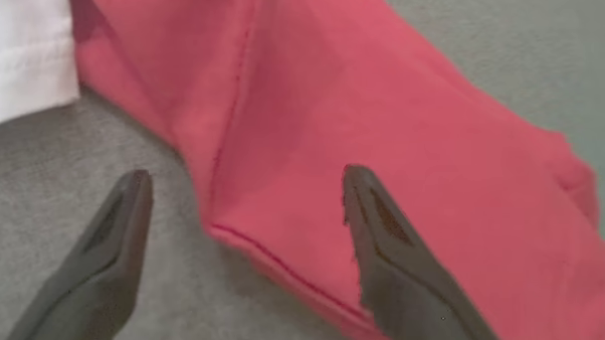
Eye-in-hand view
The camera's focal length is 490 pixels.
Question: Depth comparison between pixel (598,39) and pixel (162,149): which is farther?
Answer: That's pixel (598,39).

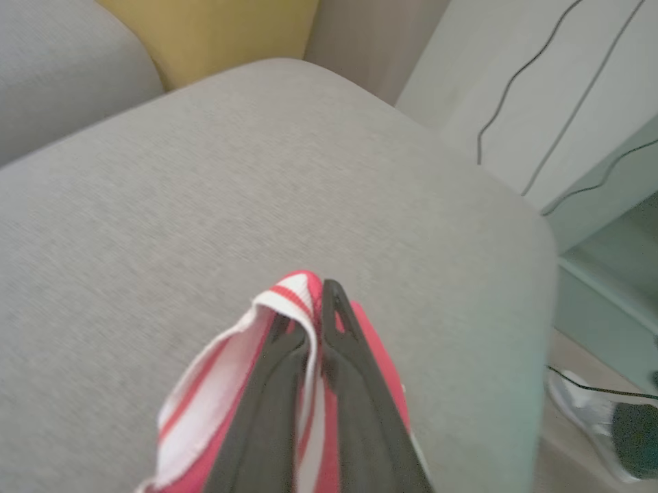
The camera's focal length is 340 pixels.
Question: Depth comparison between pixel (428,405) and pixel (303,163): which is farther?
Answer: That's pixel (303,163).

